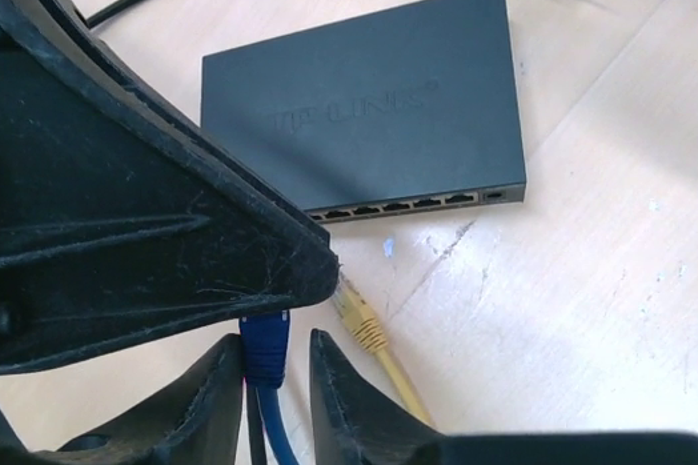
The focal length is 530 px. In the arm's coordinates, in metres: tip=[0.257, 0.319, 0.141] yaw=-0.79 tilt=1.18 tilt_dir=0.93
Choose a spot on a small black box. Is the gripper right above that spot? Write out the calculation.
Small black box: pixel (381, 112)
Where the gripper would land: (276, 345)
Error right in the picture: about 0.020 m
Error up in the picture: about 0.120 m
Picture right, in the arm's axes = (cos(yaw), sin(yaw)) = (cos(-0.79), sin(-0.79)) = (0.704, -0.710)
Picture up, in the arm's axes = (-sin(yaw), cos(yaw)) = (0.710, 0.704)
Move = error right * picture right + error up * picture up = 0.020 * (0.704, -0.710) + 0.120 * (0.710, 0.704) = (0.099, 0.070) m
Target = tip + move = (0.257, 0.319) + (0.099, 0.070) = (0.356, 0.389) m
Distance to move = sqrt(0.099^2 + 0.070^2) = 0.121 m
Lined up (within 0.02 m)? 0.121 >= 0.02, so no
